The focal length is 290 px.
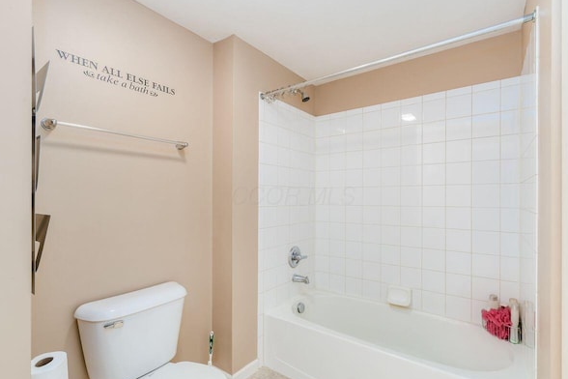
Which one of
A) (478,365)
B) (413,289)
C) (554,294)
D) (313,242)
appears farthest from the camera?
(313,242)

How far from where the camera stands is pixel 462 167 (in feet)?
6.65

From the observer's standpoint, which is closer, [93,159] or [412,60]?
[93,159]

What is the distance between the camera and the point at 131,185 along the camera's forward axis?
5.39ft

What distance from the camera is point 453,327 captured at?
1.99 metres

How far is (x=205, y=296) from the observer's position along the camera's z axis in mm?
2008

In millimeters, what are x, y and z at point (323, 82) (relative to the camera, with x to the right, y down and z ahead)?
(377, -1017, 2742)

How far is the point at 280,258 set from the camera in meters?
2.34

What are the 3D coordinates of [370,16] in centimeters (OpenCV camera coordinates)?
(54, -107, 178)

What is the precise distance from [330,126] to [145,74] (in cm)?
160

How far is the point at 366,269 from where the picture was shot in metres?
2.45

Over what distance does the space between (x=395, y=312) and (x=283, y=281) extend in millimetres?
934

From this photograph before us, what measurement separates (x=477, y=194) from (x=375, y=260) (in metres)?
0.92

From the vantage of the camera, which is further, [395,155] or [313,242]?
[313,242]

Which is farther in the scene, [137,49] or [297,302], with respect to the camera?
[297,302]

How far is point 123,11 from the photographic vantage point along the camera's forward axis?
163 centimetres

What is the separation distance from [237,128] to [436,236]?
167 centimetres

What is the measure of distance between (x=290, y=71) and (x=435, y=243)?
1.85 metres

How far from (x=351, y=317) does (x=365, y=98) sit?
192 centimetres

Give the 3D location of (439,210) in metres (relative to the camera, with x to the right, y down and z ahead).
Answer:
(1.17, 0.16, 2.12)

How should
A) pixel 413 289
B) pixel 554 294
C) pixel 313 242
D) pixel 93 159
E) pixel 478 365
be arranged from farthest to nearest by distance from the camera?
pixel 313 242
pixel 413 289
pixel 478 365
pixel 93 159
pixel 554 294

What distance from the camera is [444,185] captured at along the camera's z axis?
2099mm

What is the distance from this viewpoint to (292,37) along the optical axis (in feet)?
6.66
